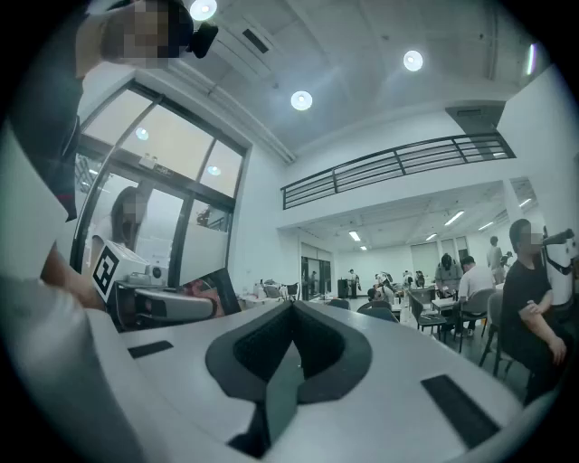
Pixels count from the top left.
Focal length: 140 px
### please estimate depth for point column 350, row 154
3.41 meters

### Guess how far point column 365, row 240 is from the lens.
6.12 meters

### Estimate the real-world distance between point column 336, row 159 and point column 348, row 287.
6.06 meters

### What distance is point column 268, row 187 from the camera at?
4.01 meters

